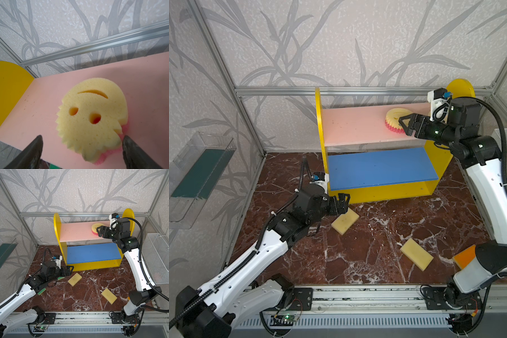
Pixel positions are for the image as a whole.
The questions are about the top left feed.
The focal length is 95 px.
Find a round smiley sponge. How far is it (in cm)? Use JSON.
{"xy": [93, 111], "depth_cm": 11.0}
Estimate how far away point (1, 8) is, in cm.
44.5
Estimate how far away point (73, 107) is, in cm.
12.5
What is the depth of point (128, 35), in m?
0.31
